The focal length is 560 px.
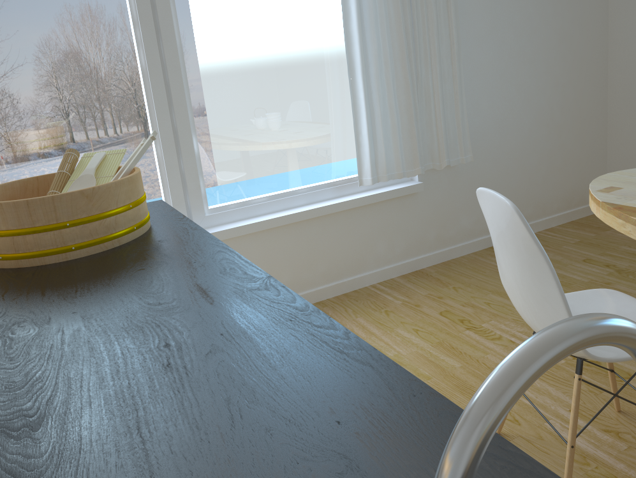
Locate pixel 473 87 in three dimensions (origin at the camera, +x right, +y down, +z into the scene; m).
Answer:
(0.95, -0.92, 3.40)

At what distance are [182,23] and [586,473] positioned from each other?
7.95 feet

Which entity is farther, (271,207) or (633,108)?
(633,108)

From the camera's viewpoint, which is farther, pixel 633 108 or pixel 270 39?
pixel 633 108

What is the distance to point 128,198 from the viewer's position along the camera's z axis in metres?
1.24

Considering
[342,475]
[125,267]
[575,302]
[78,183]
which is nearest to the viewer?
[342,475]

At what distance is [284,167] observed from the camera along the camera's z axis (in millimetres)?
3032

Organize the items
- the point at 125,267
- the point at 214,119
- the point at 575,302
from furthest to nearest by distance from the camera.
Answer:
the point at 214,119
the point at 575,302
the point at 125,267

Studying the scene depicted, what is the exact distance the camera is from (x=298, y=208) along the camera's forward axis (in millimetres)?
3056

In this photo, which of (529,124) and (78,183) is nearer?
(78,183)

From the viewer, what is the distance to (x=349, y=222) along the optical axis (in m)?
3.19

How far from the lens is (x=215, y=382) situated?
0.64 metres

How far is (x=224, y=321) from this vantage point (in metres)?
0.79

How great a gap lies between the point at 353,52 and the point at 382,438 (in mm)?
2677

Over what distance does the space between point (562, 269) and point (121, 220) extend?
8.92 feet

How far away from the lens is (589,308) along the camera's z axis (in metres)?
1.77

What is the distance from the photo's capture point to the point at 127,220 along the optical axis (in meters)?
1.24

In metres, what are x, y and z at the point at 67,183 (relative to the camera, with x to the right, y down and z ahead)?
(-0.61, -0.14, 1.38)

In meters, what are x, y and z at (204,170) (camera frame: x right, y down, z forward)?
(-0.57, -0.34, 2.83)

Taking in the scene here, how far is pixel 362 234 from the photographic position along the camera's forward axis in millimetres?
3246

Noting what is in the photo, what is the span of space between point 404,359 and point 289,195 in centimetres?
109

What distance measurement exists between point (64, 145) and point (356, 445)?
7.86ft

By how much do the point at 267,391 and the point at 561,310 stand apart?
3.44ft
